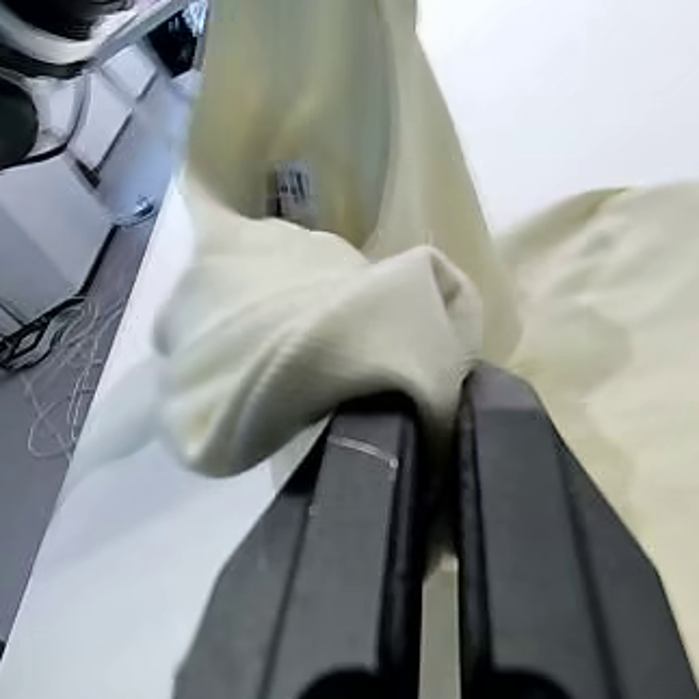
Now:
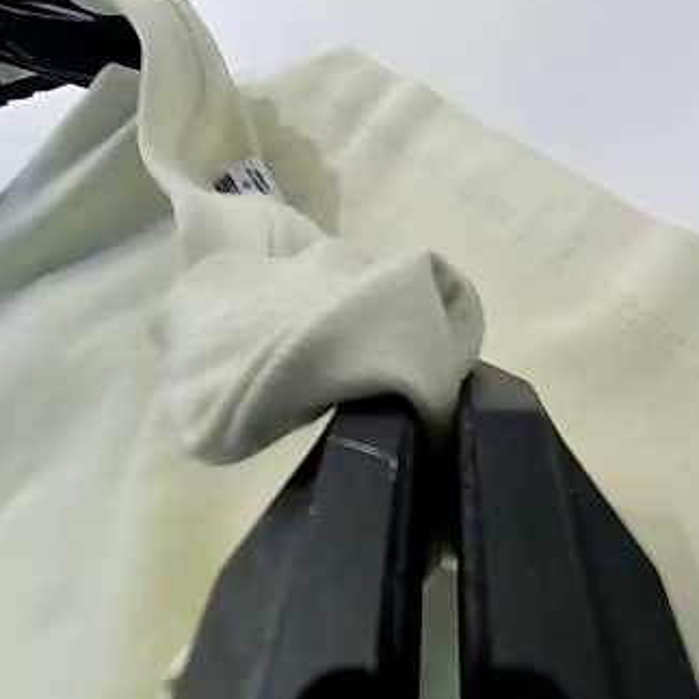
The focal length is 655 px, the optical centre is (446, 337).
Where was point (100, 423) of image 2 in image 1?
hidden
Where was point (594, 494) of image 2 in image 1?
on the gripper
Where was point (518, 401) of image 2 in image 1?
on the gripper
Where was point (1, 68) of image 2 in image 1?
moved
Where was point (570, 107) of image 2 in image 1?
out of view
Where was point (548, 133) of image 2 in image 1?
out of view
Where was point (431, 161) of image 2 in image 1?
out of view
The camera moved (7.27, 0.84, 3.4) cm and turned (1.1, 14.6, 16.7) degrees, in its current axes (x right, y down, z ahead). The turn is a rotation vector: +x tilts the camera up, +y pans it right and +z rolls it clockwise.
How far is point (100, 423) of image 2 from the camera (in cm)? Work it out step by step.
Same point in image 1: hidden, so can't triangulate
Depth by eye: about 20.0 cm
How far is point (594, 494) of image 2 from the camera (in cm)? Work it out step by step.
Same point in image 1: it moves with the camera, so can't triangulate
Depth by eye: about 6.7 cm
